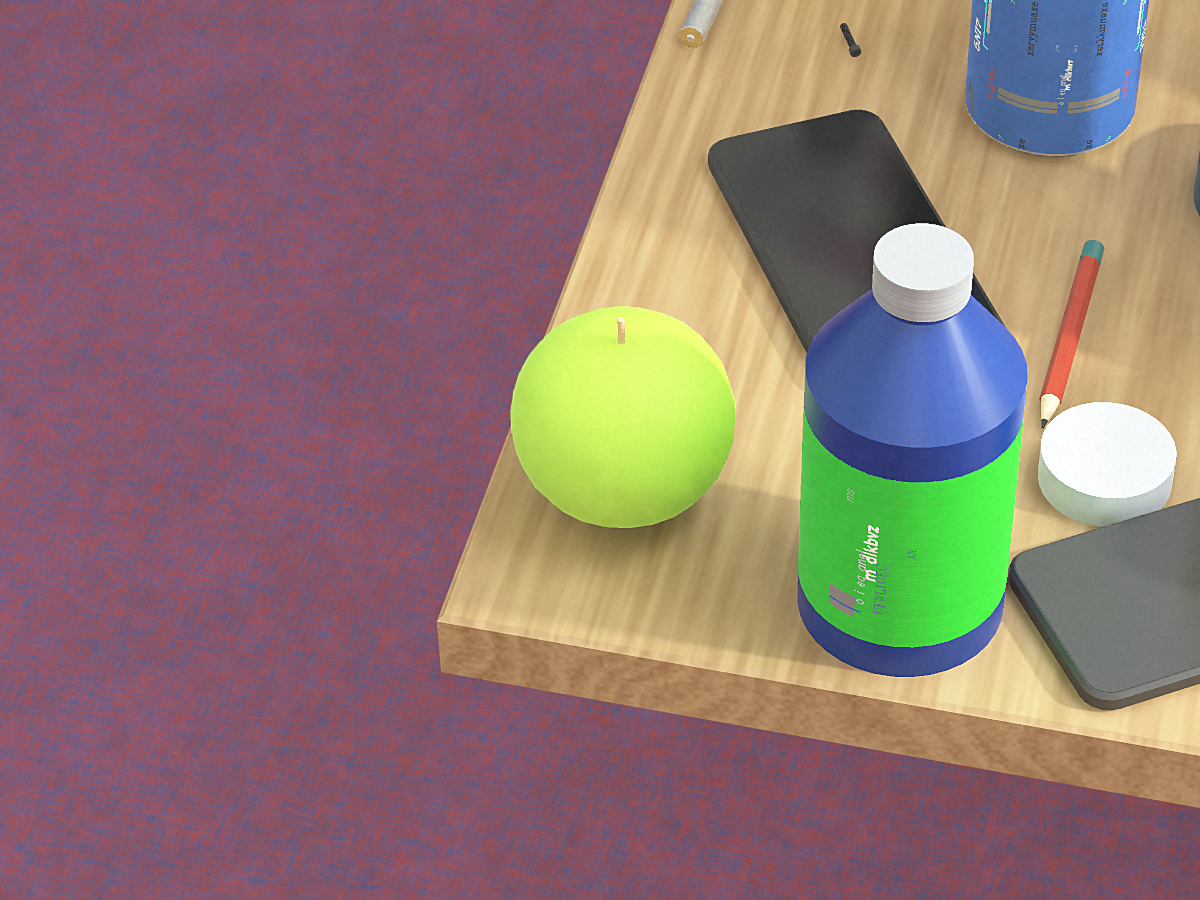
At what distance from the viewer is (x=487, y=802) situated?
6.156 ft

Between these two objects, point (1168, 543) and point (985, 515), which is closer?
point (985, 515)

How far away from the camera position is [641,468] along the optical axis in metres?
1.06

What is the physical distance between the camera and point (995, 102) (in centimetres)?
122.3

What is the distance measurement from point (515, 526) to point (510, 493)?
1.6cm

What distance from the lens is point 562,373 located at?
106.2 centimetres

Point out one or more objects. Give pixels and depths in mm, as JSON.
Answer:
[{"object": "bolt", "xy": [850, 41], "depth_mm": 1280}, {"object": "bottle", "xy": [909, 464], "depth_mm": 981}]

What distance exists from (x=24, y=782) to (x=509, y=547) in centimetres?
87.1

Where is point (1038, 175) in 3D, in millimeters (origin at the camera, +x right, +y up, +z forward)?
(167, 105, 1226)

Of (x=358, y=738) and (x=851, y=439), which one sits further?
(x=358, y=738)

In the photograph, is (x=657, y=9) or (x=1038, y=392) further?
(x=657, y=9)

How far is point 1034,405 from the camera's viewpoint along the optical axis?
1139mm

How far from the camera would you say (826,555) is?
3.377ft

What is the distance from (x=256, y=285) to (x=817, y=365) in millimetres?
1239

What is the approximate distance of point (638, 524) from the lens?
108.0 centimetres

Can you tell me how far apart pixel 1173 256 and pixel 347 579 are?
2.963 feet

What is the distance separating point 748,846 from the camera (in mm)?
1850

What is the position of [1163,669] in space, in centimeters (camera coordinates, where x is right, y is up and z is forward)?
(18.3, -7.1, 104.1)
